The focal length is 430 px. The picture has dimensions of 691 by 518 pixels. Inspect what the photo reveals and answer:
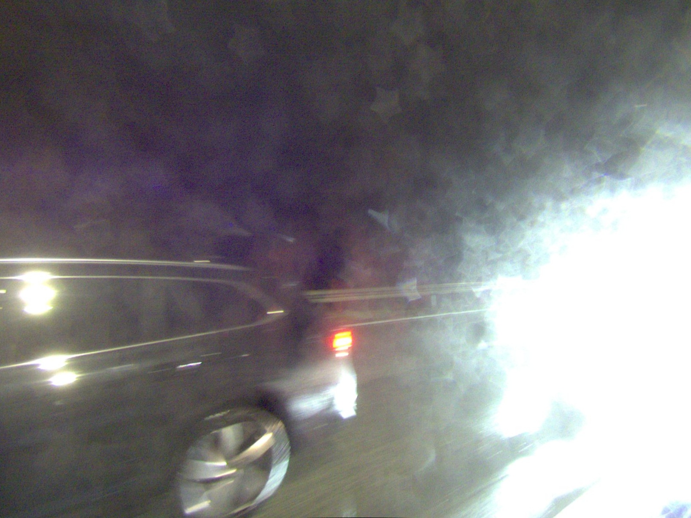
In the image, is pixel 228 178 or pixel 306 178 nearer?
pixel 228 178

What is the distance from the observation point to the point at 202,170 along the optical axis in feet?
41.5

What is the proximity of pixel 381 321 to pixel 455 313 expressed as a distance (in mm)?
2888

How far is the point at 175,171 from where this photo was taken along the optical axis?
12.4 metres

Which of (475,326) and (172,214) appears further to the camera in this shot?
(172,214)

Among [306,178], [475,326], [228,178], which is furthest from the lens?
[306,178]

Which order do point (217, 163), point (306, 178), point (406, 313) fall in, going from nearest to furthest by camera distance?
point (406, 313)
point (217, 163)
point (306, 178)

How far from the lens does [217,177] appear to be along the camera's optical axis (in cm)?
1273

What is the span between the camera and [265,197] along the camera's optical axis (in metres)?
21.7

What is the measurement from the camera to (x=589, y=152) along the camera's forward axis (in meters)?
27.9

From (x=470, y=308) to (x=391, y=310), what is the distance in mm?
2761

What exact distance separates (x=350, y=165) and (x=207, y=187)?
31.0ft

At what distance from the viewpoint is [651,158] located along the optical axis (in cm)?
4748

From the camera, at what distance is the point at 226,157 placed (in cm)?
1558

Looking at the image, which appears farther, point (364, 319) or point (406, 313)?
point (406, 313)

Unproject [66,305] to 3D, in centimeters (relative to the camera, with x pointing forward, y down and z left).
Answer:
(224, 23, 143)

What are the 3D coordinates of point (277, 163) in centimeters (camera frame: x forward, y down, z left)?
(2049, -437, 320)

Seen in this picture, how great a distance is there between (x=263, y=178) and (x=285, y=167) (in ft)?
9.87

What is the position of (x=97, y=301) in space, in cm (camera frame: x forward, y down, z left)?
(225, 21, 128)

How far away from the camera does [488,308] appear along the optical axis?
13.2m

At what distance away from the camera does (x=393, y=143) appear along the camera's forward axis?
2.37m

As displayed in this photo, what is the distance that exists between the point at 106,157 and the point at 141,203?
182 cm

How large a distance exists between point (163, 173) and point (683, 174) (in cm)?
4566
